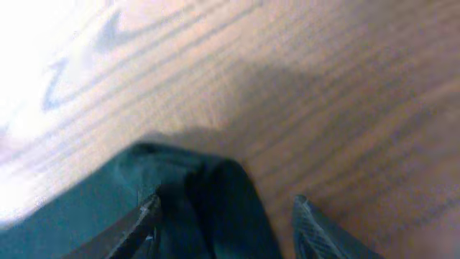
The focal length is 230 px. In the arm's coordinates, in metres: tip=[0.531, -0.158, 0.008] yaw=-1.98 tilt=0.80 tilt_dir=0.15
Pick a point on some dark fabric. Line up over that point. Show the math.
Dark fabric: at (214, 225)
Going straight down, the gripper lands at: (242, 210)
Offset right in the image ≈ -0.014 m
Offset up in the image ≈ -0.008 m
Image right, in the arm's axes = (cos(yaw), sin(yaw)) = (cos(-1.98), sin(-1.98)) = (-0.398, -0.917)
Image up, in the arm's axes = (-sin(yaw), cos(yaw)) = (0.917, -0.398)
Move = offset right × image right + offset up × image up = -0.014 × (-0.398, -0.917) + (-0.008) × (0.917, -0.398) = (-0.002, 0.016) m
New position = tip + move = (0.531, -0.158) + (-0.002, 0.016) = (0.529, -0.142) m
Length of the move = √((-0.002)² + 0.016²) = 0.016 m
Already lined up (within 0.02 m)? 0.016 < 0.02, so yes
